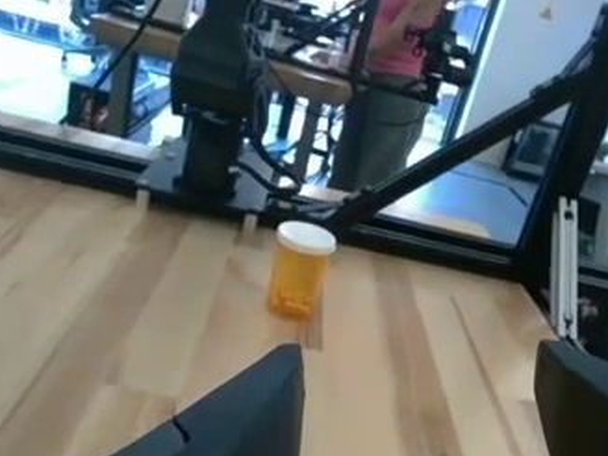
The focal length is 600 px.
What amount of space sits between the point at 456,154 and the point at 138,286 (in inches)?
13.09

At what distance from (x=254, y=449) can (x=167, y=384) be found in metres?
0.306

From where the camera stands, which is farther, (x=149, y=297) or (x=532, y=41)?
(x=532, y=41)

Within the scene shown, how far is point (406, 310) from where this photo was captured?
52.8 centimetres

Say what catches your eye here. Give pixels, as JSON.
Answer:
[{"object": "person", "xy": [395, 19]}]

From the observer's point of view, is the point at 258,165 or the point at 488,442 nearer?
the point at 488,442

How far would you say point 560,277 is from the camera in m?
0.582

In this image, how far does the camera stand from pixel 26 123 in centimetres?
73.5

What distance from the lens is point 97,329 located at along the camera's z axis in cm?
40.2

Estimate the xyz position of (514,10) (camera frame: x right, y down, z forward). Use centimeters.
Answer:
(145.3, -149.6, 408.7)

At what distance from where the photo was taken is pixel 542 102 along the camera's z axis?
1.910 ft

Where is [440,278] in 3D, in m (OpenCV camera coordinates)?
(0.142, 0.053, 0.611)

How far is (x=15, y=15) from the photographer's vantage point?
391.2cm

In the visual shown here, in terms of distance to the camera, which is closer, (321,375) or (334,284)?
(321,375)

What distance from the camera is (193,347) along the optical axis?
1.326 feet

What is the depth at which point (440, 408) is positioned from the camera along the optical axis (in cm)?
39.9

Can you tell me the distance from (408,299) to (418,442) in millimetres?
203

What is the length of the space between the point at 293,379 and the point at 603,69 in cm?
58.5
